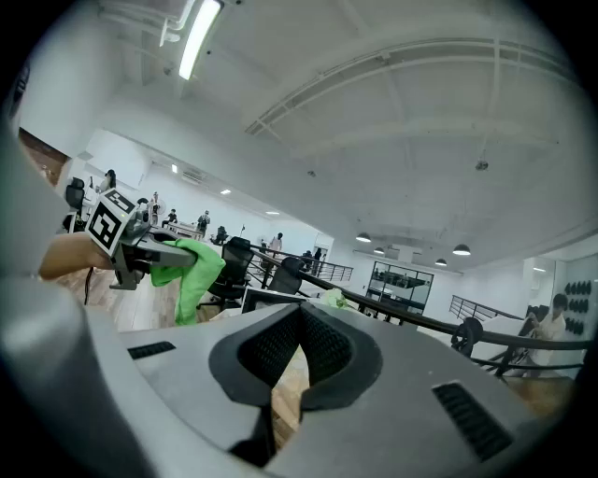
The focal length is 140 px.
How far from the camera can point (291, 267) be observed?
152.0 cm

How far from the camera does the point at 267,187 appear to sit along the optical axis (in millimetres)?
3510

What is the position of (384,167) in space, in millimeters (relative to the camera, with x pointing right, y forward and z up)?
(1859, 2697, 1485)

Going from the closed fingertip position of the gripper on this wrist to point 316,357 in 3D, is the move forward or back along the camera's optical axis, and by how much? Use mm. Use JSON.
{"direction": "back", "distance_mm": 28}

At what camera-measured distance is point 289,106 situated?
1945mm

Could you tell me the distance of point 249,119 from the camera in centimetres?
233.8

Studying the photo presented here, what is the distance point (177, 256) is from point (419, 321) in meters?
1.427

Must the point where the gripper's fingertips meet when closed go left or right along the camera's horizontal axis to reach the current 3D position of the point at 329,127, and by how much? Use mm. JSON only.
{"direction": "right", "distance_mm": 559}

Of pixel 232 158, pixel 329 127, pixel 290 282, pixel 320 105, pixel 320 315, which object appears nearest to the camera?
pixel 320 315

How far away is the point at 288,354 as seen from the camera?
86 millimetres

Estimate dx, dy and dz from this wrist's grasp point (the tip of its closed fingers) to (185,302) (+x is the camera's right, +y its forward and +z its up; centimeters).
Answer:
(-21.6, 10.4, -8.0)

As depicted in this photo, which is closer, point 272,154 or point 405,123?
point 405,123

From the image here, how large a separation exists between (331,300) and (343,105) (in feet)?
9.217

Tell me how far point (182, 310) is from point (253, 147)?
3612 millimetres

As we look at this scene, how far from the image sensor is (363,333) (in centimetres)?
6.2

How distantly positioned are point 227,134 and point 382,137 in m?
3.218

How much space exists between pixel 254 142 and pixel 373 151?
2.658 m

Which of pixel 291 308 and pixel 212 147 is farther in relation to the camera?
pixel 212 147

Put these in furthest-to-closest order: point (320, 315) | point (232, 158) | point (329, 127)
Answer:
point (232, 158), point (329, 127), point (320, 315)

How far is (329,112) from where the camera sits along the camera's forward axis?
2025 mm

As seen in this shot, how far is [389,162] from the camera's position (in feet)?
8.316

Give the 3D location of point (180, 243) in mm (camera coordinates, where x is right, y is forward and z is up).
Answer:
(-217, 209, -17)

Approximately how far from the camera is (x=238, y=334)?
6.1cm

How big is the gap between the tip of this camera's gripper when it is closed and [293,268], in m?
1.426

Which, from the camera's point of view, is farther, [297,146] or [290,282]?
[297,146]

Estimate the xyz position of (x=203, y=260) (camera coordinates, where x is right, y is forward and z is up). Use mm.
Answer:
(-181, 227, -48)

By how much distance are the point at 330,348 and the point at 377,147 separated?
325.3 cm
